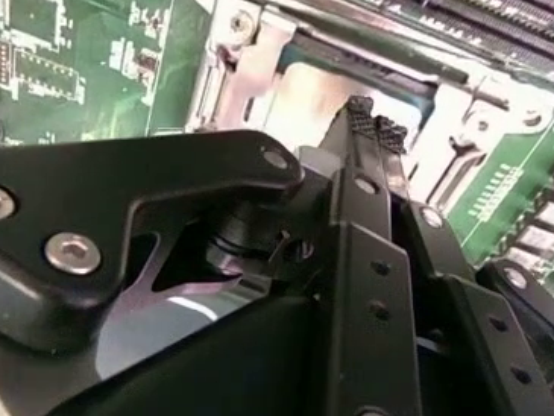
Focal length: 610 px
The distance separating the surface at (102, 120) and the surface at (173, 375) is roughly 13.9 centimetres.
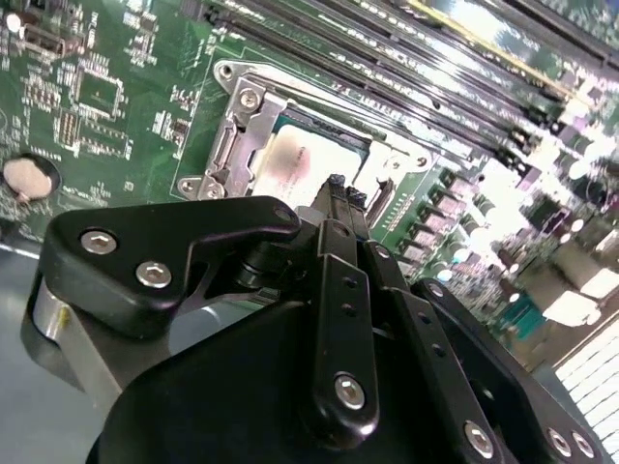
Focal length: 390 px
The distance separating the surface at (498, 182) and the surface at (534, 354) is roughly 10.7 centimetres.
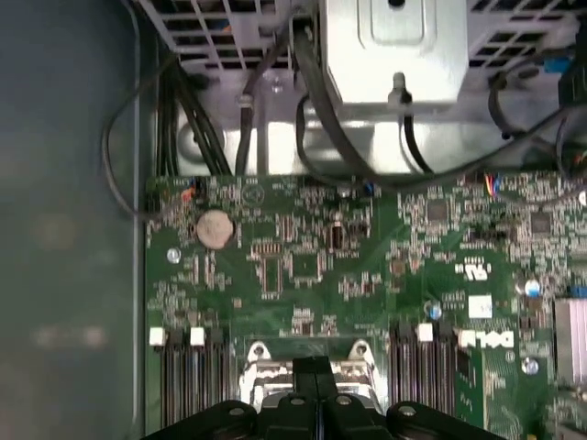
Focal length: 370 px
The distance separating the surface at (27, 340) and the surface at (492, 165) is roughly 23.6 centimetres.
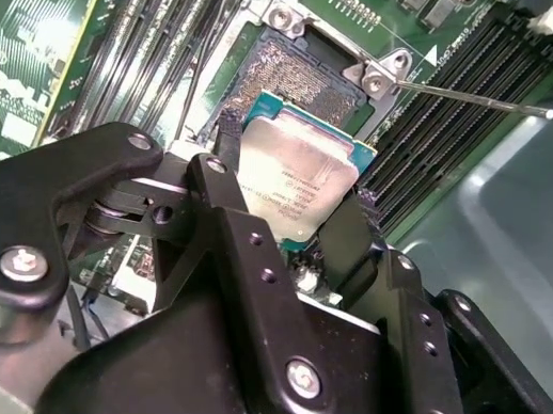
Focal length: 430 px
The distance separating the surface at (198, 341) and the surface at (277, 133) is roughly 8.4 centimetres.
